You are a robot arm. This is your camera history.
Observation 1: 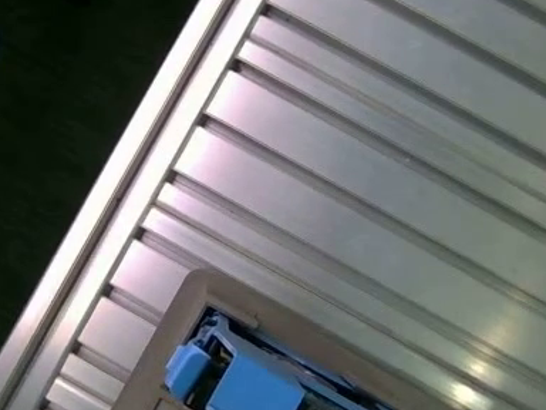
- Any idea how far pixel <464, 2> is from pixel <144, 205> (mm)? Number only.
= 235
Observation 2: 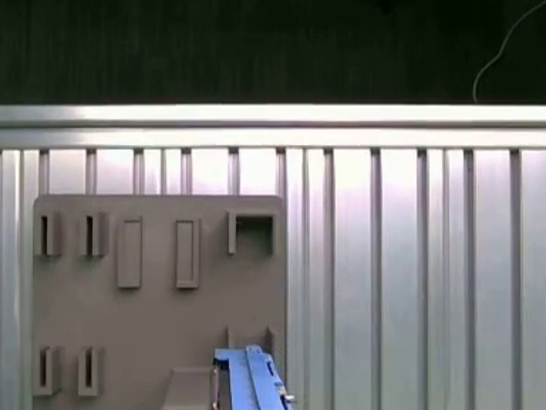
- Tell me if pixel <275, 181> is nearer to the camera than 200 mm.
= no
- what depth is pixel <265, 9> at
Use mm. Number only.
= 1338
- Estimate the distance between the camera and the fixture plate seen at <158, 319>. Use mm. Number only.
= 448
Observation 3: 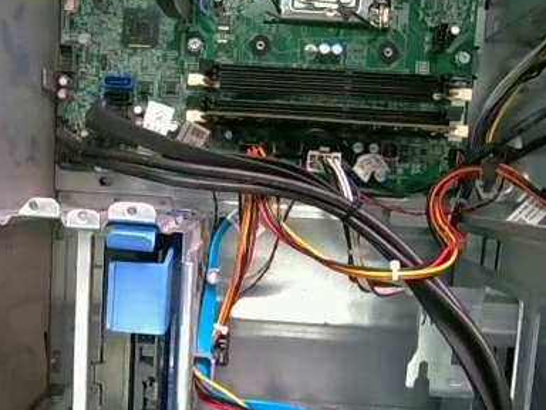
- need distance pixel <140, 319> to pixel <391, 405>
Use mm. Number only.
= 225
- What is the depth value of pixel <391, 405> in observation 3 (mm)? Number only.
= 365
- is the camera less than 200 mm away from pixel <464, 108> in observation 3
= no
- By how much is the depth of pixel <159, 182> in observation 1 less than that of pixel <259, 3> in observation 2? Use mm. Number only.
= 995
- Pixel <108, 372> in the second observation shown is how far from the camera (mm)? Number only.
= 441
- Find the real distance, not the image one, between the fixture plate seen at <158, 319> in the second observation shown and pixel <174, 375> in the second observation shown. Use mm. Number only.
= 47
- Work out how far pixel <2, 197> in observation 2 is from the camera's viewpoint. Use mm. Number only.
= 452
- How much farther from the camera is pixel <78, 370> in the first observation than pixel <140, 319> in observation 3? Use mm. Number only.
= 126
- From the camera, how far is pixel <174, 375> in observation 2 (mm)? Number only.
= 429
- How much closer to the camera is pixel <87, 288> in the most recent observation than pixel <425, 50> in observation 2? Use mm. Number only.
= 1169
